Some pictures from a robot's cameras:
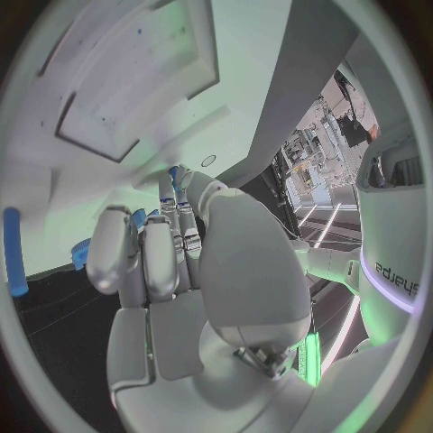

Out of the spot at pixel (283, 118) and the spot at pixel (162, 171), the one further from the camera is the spot at pixel (283, 118).
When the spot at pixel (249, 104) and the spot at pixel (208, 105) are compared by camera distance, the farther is the spot at pixel (249, 104).
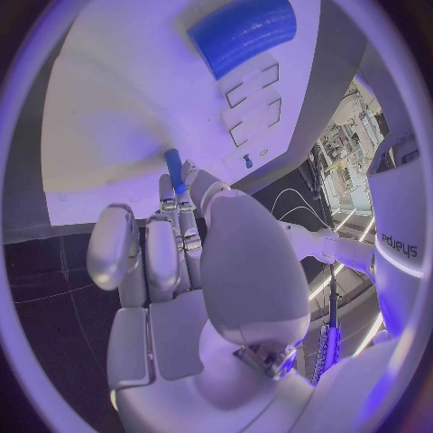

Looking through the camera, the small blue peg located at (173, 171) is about one hundred twenty-six millimetres away.
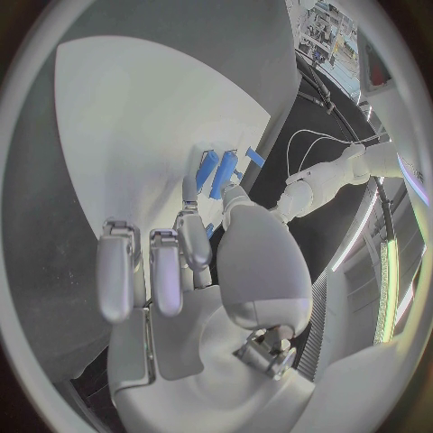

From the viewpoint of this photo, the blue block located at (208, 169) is one hundred forty-seven millimetres away.
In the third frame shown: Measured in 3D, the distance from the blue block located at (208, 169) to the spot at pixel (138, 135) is ninety-one millimetres.
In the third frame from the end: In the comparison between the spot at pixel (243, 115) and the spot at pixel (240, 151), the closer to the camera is the spot at pixel (243, 115).
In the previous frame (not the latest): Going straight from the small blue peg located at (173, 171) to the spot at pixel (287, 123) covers two hundred twelve millimetres.
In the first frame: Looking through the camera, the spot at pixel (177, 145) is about one hundred three millimetres away.
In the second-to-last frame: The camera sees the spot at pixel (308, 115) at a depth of one hundred seventy-two millimetres.
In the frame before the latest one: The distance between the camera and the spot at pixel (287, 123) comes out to one hundred seventy-six millimetres.
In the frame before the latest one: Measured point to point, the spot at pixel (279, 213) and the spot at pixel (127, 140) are seven hundred fifty-six millimetres apart.
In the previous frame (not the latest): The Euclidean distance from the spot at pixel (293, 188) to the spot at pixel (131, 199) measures eight hundred eleven millimetres.
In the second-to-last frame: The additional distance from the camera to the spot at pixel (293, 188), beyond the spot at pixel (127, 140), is five hundred fifty-nine millimetres.
